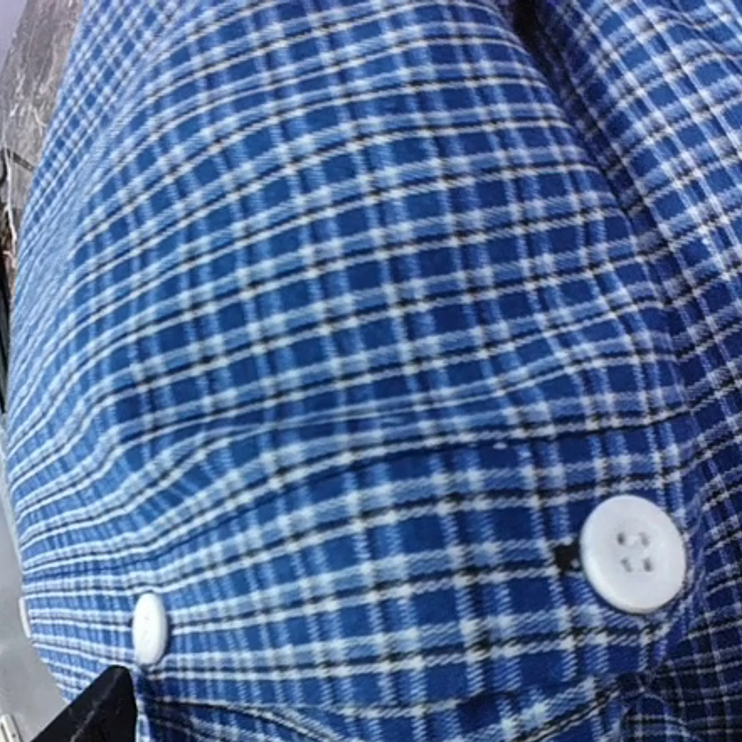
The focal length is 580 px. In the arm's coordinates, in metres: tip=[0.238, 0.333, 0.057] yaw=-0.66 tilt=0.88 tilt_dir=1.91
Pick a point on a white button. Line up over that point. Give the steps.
White button: at (150, 614)
Where the gripper would land: (311, 696)
Gap right in the picture ≈ -0.015 m
Gap up in the picture ≈ 0.018 m
Picture right, in the arm's axes = (cos(yaw), sin(yaw)) = (cos(-0.66), sin(-0.66)) = (0.790, -0.613)
Picture up, in the arm's axes = (-sin(yaw), cos(yaw)) = (0.613, 0.790)
Move = gap right × picture right + gap up × picture up = -0.015 × (0.790, -0.613) + 0.018 × (0.613, 0.790) = (-0.001, 0.023) m
Target = tip + move = (0.238, 0.333) + (-0.001, 0.023) = (0.237, 0.356) m
Distance to move = √((-0.001)² + 0.023²) = 0.023 m
Lined up before moving (within 0.02 m)? 0.023 ≥ 0.02, so no
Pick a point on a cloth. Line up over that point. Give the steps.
Cloth: at (394, 285)
Where the gripper would land: (311, 696)
Gap right in the picture ≈ 0.021 m
Gap up in the picture ≈ 0.068 m
Picture right, in the arm's axes = (cos(yaw), sin(yaw)) = (cos(-0.66), sin(-0.66)) = (0.790, -0.613)
Picture up, in the arm's axes = (-sin(yaw), cos(yaw)) = (0.613, 0.790)
Move = gap right × picture right + gap up × picture up = 0.021 × (0.790, -0.613) + 0.068 × (0.613, 0.790) = (0.058, 0.041) m
Target = tip + move = (0.238, 0.333) + (0.058, 0.041) = (0.296, 0.374) m
Distance to move = √(0.058² + 0.041²) = 0.071 m
Lined up before moving (within 0.02 m)? 0.071 ≥ 0.02, so no
